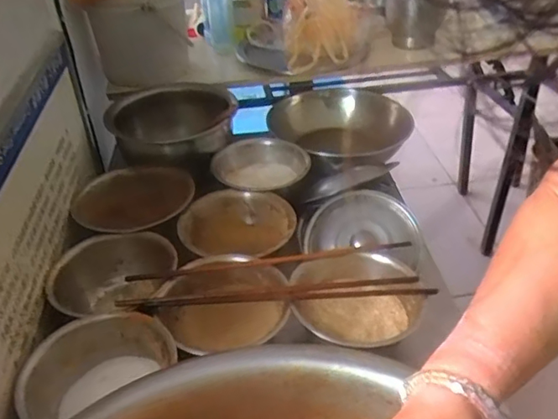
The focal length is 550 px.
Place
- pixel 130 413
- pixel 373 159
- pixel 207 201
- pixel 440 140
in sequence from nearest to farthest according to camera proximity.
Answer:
pixel 130 413, pixel 207 201, pixel 373 159, pixel 440 140

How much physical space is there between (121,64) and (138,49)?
52 millimetres

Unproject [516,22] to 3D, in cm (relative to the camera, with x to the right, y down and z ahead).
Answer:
(62.3, -49.1, 145.3)

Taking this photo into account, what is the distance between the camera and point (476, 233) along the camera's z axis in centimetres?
211.0

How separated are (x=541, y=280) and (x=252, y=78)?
38.17 inches

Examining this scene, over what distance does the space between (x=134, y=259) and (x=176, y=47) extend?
26.71 inches

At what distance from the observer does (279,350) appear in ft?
1.931

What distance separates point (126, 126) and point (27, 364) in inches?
21.18

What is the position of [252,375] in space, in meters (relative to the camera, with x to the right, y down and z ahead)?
(-0.027, 0.171, 0.569)

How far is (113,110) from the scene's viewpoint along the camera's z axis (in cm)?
109.4

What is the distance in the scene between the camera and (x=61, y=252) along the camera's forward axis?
2.813ft

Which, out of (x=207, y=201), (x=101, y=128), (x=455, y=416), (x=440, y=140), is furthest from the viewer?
(x=440, y=140)

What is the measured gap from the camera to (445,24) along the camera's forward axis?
1.391m

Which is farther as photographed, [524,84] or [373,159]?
[524,84]

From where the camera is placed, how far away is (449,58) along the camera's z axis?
1.441m

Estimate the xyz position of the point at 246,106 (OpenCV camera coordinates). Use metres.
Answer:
(-0.085, -0.267, 1.434)

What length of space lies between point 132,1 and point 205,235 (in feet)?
1.754

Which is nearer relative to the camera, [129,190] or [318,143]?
[129,190]

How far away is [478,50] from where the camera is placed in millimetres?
1476

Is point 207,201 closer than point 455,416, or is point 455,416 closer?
point 455,416

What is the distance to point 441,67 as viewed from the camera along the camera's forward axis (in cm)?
145.5

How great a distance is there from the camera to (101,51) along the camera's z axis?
3.898 feet

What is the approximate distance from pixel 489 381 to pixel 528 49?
55.04 inches
